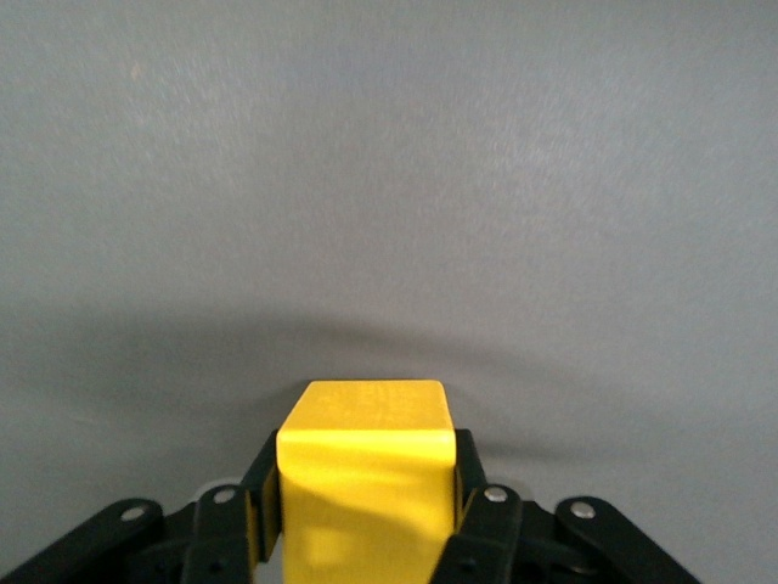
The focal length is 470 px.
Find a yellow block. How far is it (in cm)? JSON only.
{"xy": [366, 447], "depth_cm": 12.9}
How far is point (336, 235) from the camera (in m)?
0.179
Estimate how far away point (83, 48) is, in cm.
17.1
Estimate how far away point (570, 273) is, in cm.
18.2
